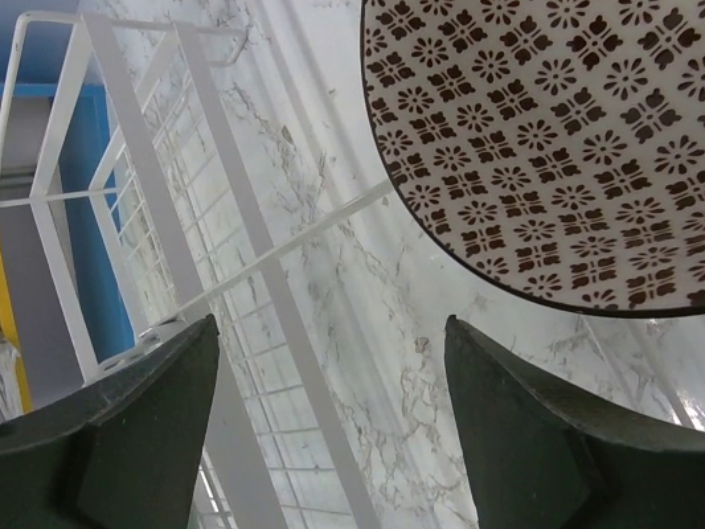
Is the distance from the camera to the counter located at (x=314, y=66) smaller than the distance from the camera to the patterned bowl located at (x=578, y=113)? True or false?
False.

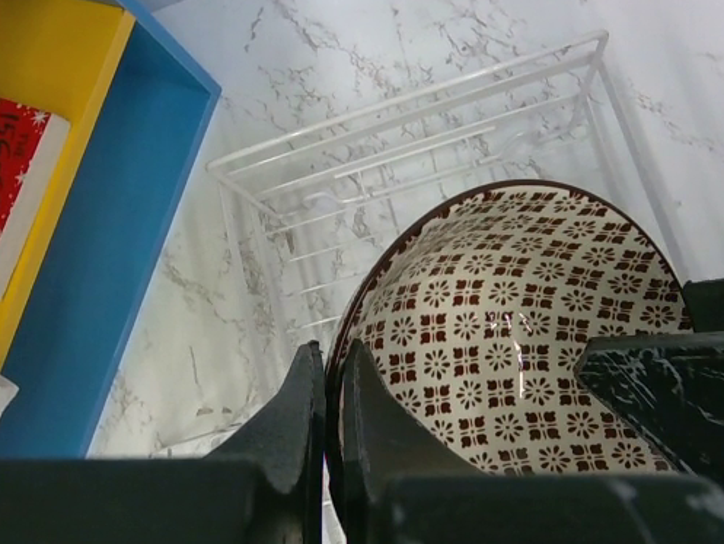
Is the distance from the camera to the patterned bowl located at (x=497, y=344) smaller than the distance from the camera to the spot at (x=456, y=169)? True or false?
True.

